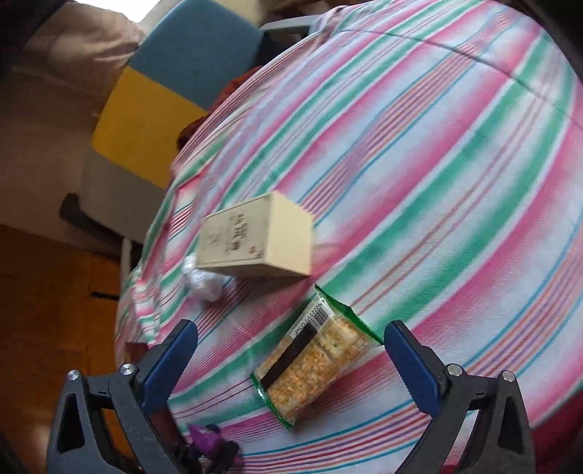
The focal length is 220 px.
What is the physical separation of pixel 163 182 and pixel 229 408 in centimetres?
90.8

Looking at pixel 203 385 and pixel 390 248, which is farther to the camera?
pixel 203 385

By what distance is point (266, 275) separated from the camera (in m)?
0.176

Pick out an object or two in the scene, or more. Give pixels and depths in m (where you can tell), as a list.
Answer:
- wooden floor (55, 310)
- cream box (255, 237): 0.135 m
- crumpled white plastic wad (204, 283): 0.204 m

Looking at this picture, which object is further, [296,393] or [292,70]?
[292,70]

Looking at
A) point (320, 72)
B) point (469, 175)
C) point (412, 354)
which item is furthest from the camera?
point (320, 72)

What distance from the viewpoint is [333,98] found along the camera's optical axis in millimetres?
178

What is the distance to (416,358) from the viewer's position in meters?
0.069

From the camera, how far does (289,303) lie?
0.163 meters

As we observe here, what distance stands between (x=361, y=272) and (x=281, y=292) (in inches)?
2.56

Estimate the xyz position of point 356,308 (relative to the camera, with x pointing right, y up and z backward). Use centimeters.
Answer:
(4.0, -3.2, -12.9)

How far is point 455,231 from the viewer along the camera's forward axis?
0.322 feet

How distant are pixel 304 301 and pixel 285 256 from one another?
0.121 ft

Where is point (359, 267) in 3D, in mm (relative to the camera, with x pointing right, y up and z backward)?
(43, -8, -134)

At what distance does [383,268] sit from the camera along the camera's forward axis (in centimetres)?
12.3

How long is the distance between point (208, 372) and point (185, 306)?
9.7 cm

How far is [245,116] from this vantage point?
28.4 cm

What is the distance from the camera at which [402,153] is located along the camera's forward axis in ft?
0.416
